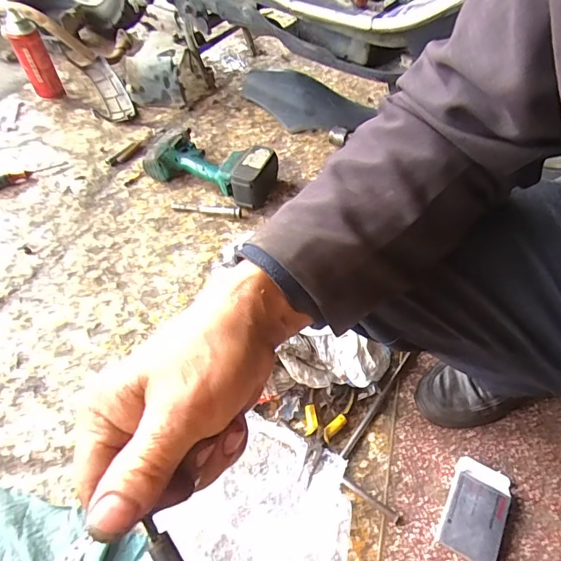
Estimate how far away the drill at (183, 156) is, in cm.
82.8
